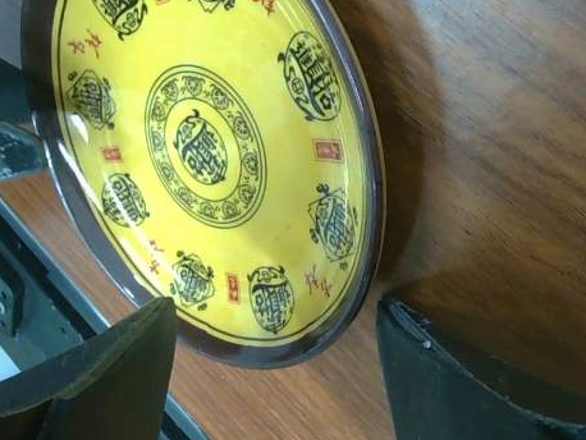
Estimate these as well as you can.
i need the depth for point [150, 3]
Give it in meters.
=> 0.153 m
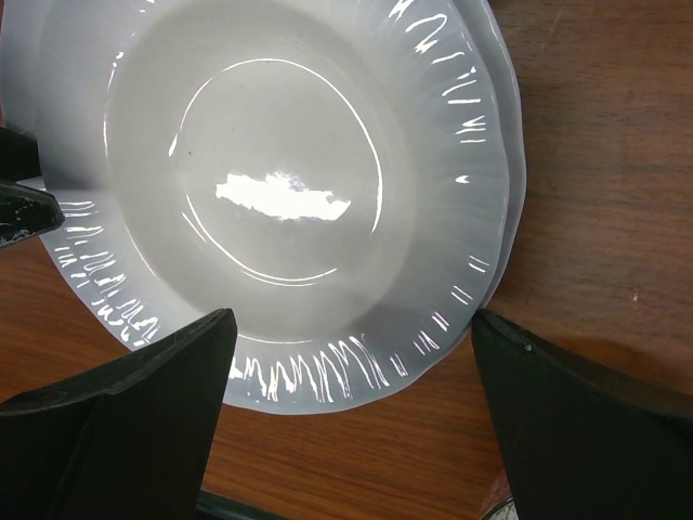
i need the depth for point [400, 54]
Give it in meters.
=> 0.123 m
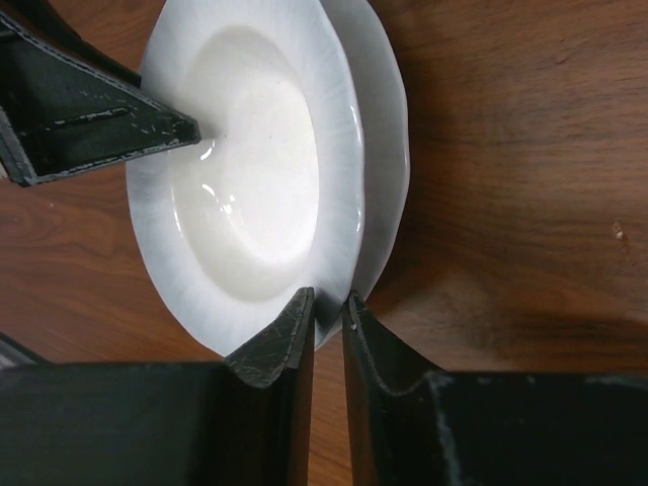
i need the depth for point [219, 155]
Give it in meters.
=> 0.228 m
